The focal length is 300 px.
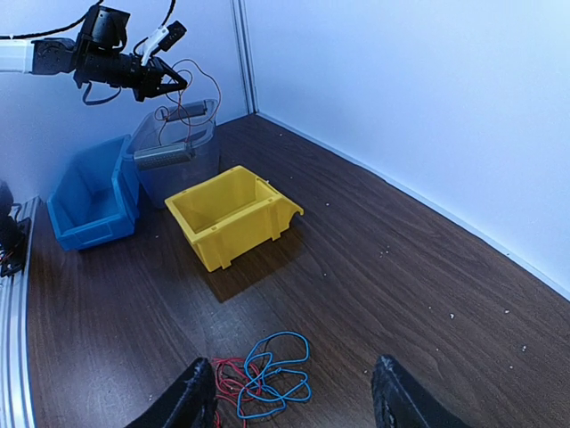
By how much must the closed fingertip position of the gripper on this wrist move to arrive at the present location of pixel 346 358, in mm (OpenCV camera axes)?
(62, 111, 218)

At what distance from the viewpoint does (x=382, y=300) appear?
0.365 metres

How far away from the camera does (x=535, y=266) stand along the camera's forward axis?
376 mm

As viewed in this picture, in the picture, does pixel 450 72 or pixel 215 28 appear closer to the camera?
pixel 450 72

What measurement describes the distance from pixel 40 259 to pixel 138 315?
1.011 feet

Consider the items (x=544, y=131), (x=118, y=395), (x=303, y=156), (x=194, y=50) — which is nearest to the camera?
(x=118, y=395)

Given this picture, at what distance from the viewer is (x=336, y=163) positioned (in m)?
0.632

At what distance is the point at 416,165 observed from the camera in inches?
20.84

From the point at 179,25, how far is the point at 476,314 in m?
0.620

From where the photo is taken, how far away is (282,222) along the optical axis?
46.4 cm

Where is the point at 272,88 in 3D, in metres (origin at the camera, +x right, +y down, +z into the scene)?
(-0.048, -0.357, 0.825)

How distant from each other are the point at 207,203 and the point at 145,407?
32.2 centimetres

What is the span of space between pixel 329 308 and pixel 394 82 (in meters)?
0.396

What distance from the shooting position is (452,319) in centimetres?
32.8

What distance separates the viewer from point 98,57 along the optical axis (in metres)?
0.367

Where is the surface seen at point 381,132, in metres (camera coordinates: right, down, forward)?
(0.183, -0.158, 0.567)

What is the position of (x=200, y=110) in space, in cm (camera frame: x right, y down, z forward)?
(-20.6, -23.6, 65.5)

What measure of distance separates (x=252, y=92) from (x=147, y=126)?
41.7cm

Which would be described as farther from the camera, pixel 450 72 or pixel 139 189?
pixel 139 189

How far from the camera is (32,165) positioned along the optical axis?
609 millimetres

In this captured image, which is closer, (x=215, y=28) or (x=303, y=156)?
(x=303, y=156)

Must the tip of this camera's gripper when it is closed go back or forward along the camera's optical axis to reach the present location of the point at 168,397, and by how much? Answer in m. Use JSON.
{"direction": "back", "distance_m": 0.027}

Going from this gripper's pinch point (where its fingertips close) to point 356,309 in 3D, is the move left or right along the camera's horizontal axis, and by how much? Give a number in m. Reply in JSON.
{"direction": "right", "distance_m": 0.083}

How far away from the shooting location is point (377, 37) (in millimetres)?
464

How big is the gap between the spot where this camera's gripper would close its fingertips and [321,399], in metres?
0.234

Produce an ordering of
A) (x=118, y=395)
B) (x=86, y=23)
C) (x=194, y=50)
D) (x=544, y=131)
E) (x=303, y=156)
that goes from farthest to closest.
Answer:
(x=194, y=50) → (x=303, y=156) → (x=86, y=23) → (x=544, y=131) → (x=118, y=395)

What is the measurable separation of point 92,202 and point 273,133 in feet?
1.591
